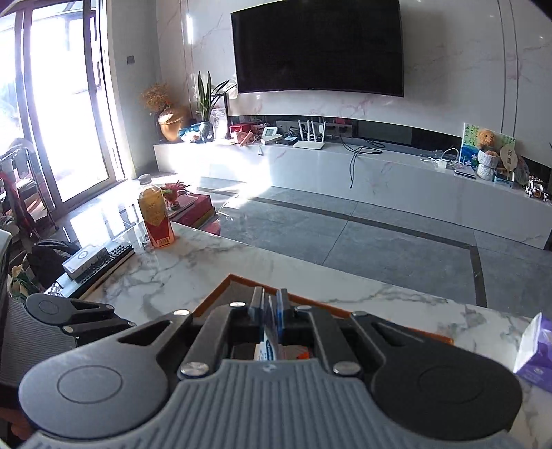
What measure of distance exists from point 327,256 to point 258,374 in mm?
1179

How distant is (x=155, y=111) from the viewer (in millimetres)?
2138

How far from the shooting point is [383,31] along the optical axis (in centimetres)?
106.0

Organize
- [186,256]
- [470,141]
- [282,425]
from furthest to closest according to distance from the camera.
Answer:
[470,141] > [186,256] > [282,425]

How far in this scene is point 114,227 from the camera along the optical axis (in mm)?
1598

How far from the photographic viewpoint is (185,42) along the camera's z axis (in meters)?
1.828

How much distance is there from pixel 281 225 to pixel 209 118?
127.4cm

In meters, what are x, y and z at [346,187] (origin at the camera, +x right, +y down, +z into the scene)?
(0.479, -0.291, 1.610)

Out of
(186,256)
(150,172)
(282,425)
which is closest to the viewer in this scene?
(282,425)

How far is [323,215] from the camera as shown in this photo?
1.509m

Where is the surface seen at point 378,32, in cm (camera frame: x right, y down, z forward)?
(61.9, -117.0, 107.7)

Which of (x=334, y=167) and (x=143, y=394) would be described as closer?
(x=143, y=394)

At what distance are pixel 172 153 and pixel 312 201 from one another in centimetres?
148.7

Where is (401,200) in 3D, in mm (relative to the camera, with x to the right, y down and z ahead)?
(799, -197, 1454)

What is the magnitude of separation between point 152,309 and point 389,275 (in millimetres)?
964

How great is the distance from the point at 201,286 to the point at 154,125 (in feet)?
8.121

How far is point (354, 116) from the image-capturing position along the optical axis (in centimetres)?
157.1

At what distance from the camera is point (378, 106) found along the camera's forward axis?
1.445 meters

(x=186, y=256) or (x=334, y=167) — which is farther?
(x=334, y=167)

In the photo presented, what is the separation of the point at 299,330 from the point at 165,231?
582 millimetres

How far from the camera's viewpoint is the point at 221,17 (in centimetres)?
155.0

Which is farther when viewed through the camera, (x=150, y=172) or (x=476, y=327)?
(x=150, y=172)

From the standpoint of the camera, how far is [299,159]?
168.4cm
